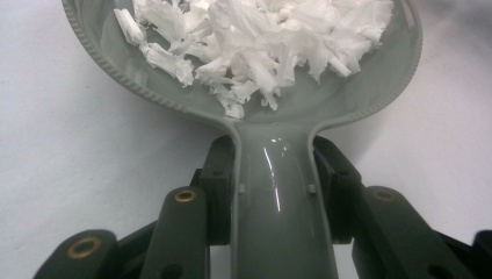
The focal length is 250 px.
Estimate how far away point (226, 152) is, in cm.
8.8
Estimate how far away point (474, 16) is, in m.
0.281
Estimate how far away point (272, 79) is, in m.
0.124
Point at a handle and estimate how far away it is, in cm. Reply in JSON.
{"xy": [281, 237], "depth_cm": 7.2}
